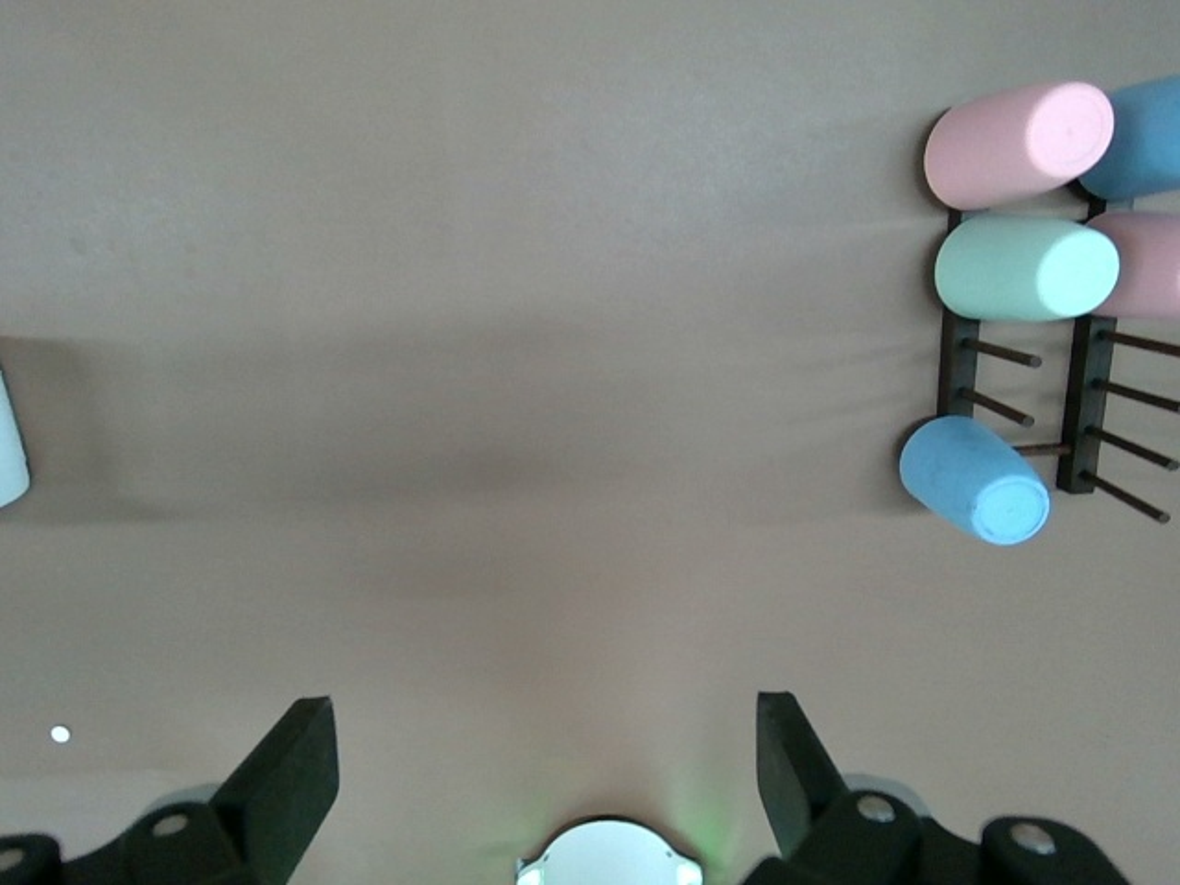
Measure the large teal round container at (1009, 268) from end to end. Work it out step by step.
Physical size ≈ 12.4 cm
Endpoints: (935, 267), (1118, 267)
Size in the image = 1118 - 935 = 183 px
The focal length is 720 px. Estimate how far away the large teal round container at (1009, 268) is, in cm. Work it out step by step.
Depth = focal length × physical size / size in the image = 720 × 12.4 / 183 = 48.8 cm
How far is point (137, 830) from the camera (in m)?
0.10
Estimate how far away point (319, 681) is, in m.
0.68
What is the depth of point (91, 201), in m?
0.55
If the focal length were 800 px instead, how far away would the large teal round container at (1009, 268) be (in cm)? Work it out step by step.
Depth = focal length × physical size / size in the image = 800 × 12.4 / 183 = 54.2 cm
